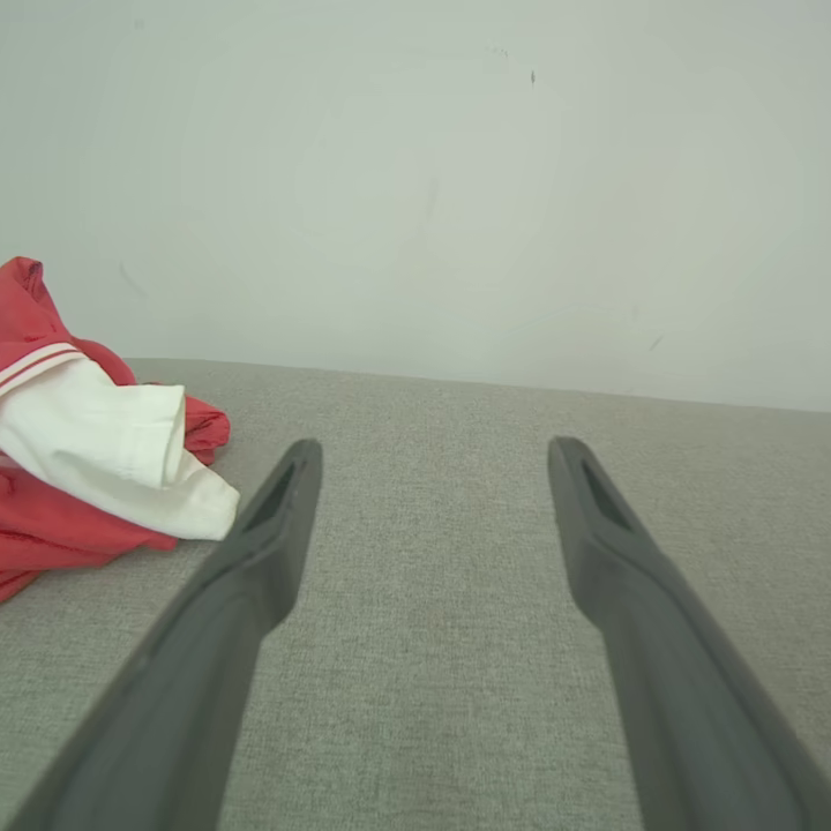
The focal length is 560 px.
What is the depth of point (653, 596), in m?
0.072
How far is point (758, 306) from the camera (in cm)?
62.1
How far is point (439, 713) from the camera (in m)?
0.214
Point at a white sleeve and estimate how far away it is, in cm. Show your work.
Position in the image: (90, 434)
Opposite edges: (91, 504), (138, 386)
Size in pixels = √((138 - 91)² + (504 - 386)²) = 127 px
Real size ≈ 5.7 cm
Distance from the camera = focal length × real size / size in pixels = 560 × 5.7 / 127 = 25.1 cm
